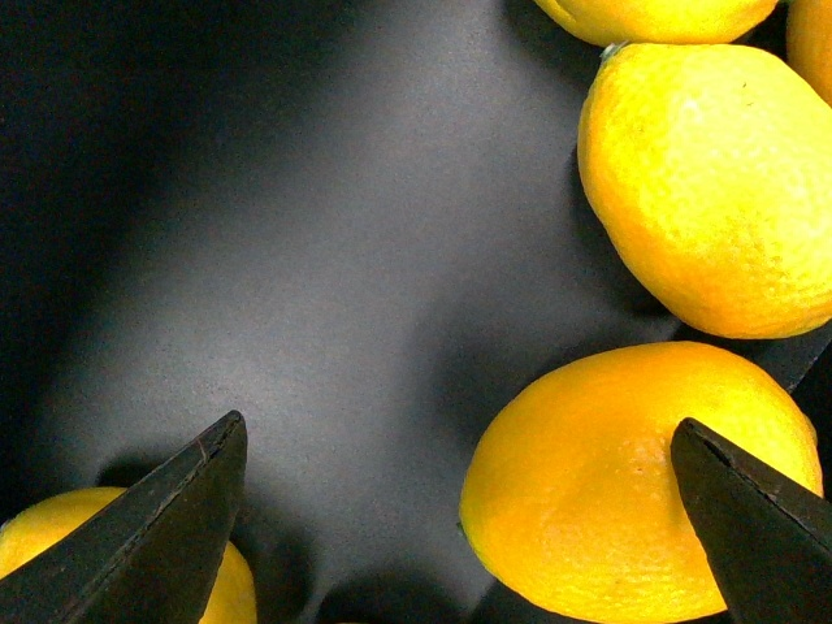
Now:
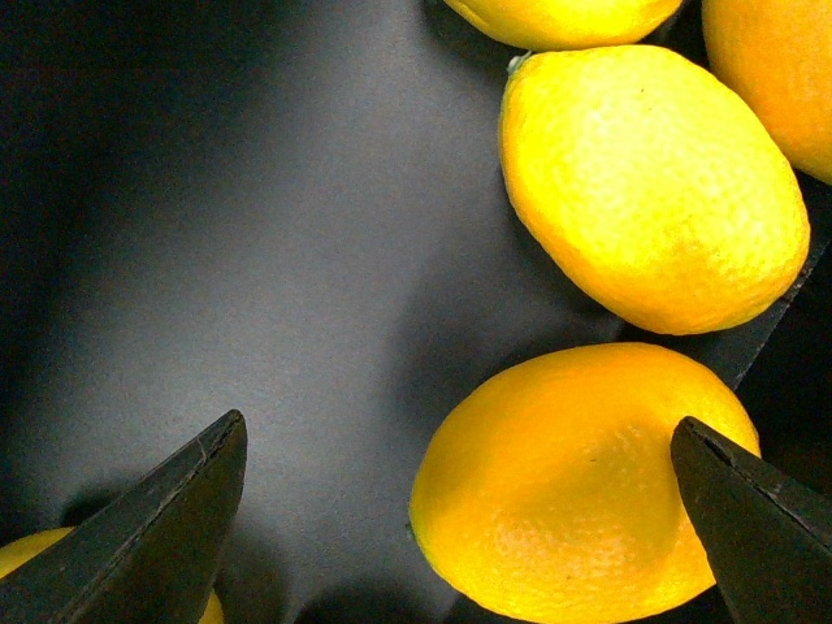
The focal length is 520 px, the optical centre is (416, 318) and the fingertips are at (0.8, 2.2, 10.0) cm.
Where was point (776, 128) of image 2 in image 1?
out of view
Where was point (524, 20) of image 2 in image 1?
[617, 15]
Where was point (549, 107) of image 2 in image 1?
[645, 92]
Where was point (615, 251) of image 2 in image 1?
[690, 242]
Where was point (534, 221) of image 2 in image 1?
[610, 205]
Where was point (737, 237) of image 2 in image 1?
[816, 241]
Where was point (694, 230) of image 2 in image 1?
[775, 229]
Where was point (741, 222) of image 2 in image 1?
[822, 227]
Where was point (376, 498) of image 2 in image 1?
[414, 483]
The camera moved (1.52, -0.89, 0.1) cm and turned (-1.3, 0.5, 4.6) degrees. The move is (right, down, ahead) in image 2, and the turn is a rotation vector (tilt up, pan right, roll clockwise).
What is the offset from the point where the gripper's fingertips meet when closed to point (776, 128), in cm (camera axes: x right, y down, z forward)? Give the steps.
Match in image 1: out of view, so can't triangulate
Estimated depth ≈ 12.0 cm
Right of the camera = (x − centre x) × depth / focal length = (776 − 416) × 12.0 / 520 = 8.3 cm
Down from the camera = (y − centre y) × depth / focal length = (128 − 318) × 12.0 / 520 = -4.4 cm
From the fingertips = (right, down, depth) − fingertips = (8.3, -4.4, 12.0) − (0.8, 2.2, 10.0) = (7.5, -6.6, 2.0) cm
Between the fingers? no
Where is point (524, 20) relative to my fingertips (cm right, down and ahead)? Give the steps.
Match in image 1: (617, 15)
Lens distortion: small
Without the rotation = (617, 15) rotated by (1.3, -0.5, -4.6) degrees = (589, -15)
Shift in x = 589 − 524 = 65 px
Pixels from centre = 589 − 416 = 173 px
Depth = (focal length × move right − pixels from centre × move ahead) / shift = (520 × 1.52 − 173 × 0.1) / 65 = (790.4 − 17.3) / 65 = 773.1 / 65 = 11.9 cm
Right of the camera = (x − centre x) × depth / focal length = (524 − 416) × 11.9 / 520 = 2.5 cm
Down from the camera = (y − centre y) × depth / focal length = (20 − 318) × 11.9 / 520 = -6.8 cm
From the fingertips = (right, down, depth) − fingertips = (2.5, -6.8, 11.9) − (0.8, 2.2, 10.0) = (1.7, -9.0, 1.9) cm
Between the fingers? no
